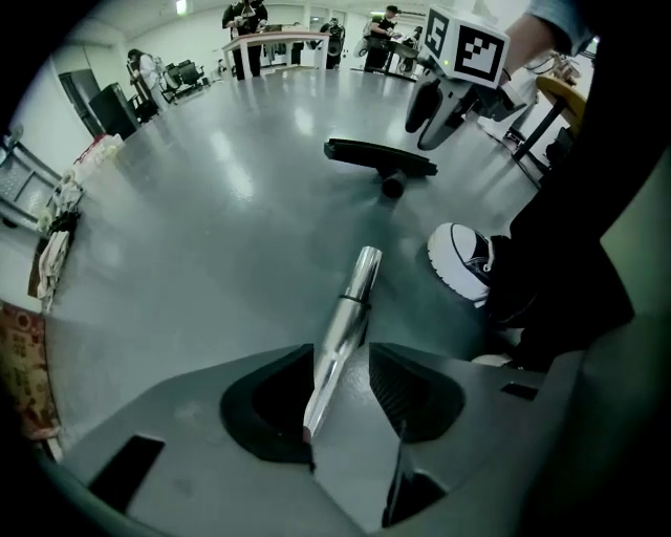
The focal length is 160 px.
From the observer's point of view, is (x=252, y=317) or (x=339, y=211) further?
(x=339, y=211)

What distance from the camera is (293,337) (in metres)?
0.192

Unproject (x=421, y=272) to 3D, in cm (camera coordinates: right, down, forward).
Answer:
(13.6, 0.3, 24.4)

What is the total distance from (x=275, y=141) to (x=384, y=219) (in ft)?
1.183

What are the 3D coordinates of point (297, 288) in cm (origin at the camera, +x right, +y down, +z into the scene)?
(-5.9, 2.6, 21.5)

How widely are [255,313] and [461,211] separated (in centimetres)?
45.4

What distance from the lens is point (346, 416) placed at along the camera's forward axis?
6.49 inches

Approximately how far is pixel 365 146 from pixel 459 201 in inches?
10.32

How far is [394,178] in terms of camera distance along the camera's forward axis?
244 millimetres

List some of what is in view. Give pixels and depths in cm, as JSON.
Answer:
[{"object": "bright silver metal wand", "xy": [354, 295], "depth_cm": 19.7}]

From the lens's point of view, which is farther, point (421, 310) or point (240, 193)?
point (240, 193)

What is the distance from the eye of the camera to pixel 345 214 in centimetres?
26.6

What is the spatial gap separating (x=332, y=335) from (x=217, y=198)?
0.328m

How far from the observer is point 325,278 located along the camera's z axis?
0.737 feet

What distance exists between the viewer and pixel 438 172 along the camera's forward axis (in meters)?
0.333

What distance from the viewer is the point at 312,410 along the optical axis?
14.8cm

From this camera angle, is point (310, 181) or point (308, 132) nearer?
point (310, 181)

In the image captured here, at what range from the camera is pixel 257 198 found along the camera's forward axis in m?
0.259
